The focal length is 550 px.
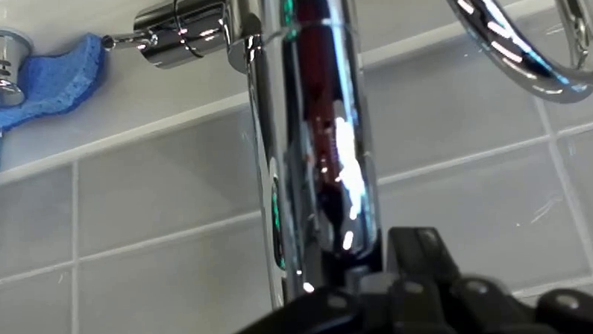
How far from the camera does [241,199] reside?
454 mm

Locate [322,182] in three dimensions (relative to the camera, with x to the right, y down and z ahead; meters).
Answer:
(0.008, 0.005, 0.173)

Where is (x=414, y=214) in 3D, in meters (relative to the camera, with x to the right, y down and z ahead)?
(0.087, 0.035, 0.400)

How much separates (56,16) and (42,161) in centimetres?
13.5

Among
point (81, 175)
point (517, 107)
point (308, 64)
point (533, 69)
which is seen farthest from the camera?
point (81, 175)

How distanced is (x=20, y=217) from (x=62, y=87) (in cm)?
13.3

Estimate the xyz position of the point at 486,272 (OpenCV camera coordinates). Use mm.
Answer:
(131, 72, 367)

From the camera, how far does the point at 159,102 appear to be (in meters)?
0.507

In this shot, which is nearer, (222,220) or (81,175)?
(222,220)

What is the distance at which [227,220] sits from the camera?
45.2cm

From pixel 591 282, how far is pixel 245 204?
0.852ft

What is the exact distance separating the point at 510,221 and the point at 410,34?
168 millimetres

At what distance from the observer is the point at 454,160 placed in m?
0.403

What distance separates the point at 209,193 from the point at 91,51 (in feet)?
0.599

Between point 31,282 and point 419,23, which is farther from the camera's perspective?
point 31,282

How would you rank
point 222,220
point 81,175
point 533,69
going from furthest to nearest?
point 81,175 → point 222,220 → point 533,69

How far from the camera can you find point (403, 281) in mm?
129

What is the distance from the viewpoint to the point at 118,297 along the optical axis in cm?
46.3

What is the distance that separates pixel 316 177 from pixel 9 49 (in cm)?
44.5

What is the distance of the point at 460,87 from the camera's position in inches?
16.51

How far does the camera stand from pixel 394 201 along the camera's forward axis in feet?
1.342

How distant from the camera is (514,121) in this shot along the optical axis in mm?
397
